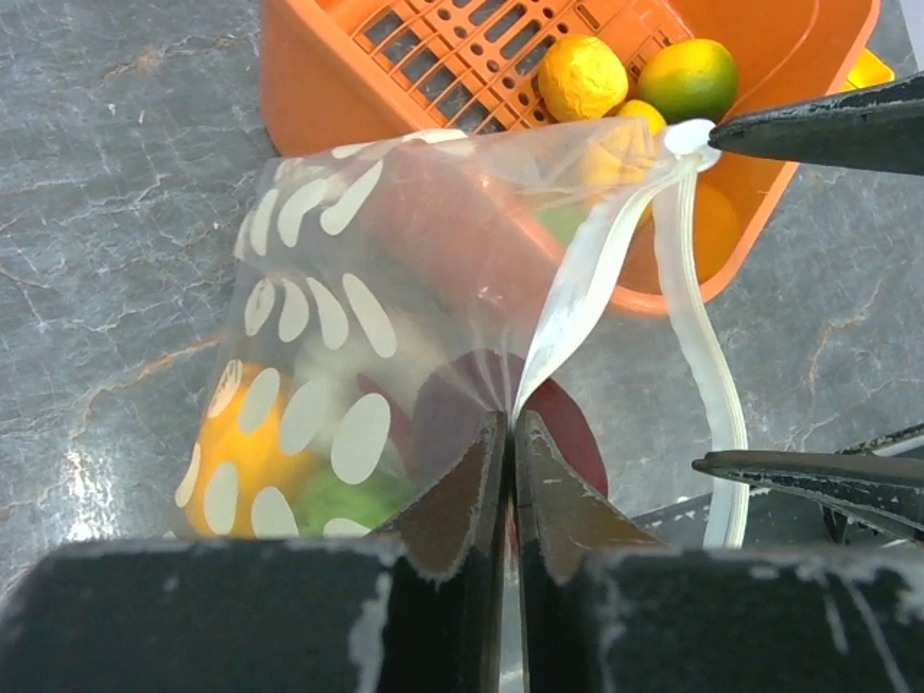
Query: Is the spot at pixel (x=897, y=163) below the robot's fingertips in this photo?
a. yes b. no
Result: b.
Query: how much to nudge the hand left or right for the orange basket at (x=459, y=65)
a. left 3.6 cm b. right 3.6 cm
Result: a.
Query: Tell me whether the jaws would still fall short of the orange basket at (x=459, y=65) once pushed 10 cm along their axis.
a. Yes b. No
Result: a.
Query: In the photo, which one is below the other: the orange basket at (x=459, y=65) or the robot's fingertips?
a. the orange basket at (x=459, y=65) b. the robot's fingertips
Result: b.
